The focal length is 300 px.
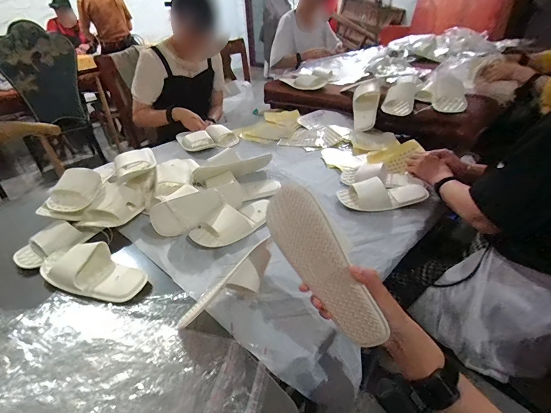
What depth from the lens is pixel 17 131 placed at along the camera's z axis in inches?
44.34

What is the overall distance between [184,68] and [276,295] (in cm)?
102.6

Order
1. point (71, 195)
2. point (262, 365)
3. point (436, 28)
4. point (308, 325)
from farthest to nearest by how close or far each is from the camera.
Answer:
1. point (436, 28)
2. point (71, 195)
3. point (308, 325)
4. point (262, 365)

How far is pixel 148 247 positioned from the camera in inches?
27.13

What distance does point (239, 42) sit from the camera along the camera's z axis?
160.8 cm

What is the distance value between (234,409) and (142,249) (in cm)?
40.6

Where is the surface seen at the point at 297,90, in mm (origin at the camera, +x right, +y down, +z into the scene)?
(98, -514, 1343)

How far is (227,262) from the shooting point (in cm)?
64.4

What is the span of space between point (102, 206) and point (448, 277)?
81.3cm

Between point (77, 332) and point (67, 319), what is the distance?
0.119ft

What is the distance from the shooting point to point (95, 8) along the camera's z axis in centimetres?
200.7

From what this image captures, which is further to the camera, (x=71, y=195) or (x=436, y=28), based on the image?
(x=436, y=28)

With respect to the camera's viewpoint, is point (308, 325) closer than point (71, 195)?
Yes

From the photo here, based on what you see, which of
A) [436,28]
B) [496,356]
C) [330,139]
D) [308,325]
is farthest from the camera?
[436,28]

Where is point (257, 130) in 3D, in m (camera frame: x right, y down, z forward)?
(-0.071, -0.298, 1.190)

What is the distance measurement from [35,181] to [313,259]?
2388mm

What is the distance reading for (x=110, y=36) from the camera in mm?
2141

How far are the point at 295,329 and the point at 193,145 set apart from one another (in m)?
0.77

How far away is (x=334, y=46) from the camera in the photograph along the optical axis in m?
1.63

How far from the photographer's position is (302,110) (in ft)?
4.31

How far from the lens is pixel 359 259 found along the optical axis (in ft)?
2.04

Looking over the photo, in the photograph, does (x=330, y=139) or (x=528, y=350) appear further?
(x=330, y=139)

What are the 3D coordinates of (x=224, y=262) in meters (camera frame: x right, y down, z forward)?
(-0.110, 0.121, 0.645)
